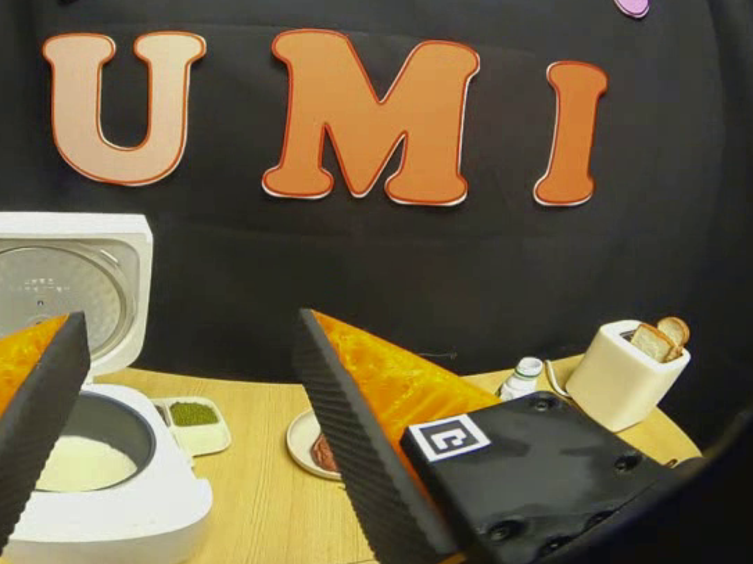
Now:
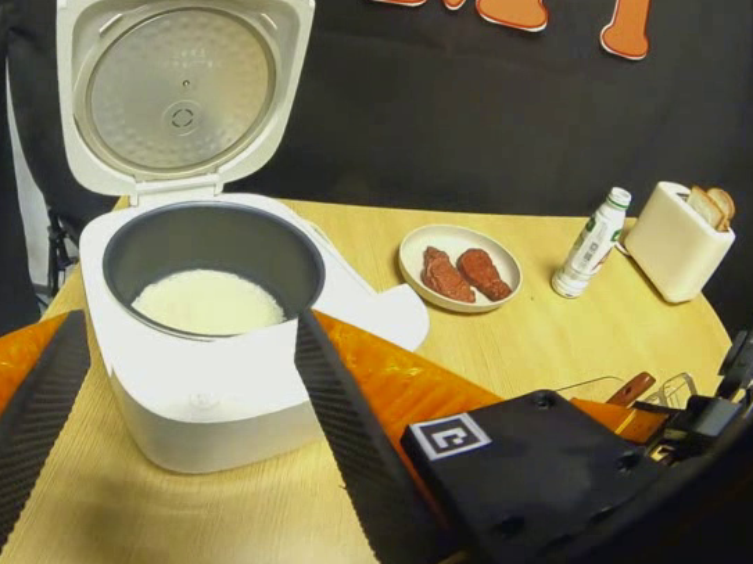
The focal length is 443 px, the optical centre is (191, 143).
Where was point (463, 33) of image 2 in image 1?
[373, 218]
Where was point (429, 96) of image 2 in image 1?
[338, 281]
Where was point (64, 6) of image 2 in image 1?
out of view
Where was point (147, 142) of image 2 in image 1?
hidden
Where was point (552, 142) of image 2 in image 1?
[482, 308]
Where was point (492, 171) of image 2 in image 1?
[416, 344]
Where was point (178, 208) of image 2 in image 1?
hidden
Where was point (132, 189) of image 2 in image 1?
hidden
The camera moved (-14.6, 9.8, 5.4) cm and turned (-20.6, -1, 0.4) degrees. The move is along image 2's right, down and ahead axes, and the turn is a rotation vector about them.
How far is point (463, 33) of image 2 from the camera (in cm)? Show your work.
In image 1: (373, 218)
Lens distortion: too large to triangulate
Depth by eye ≈ 61.5 cm
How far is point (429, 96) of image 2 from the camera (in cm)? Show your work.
In image 1: (338, 281)
Lens distortion: too large to triangulate
Depth by eye ≈ 68.1 cm
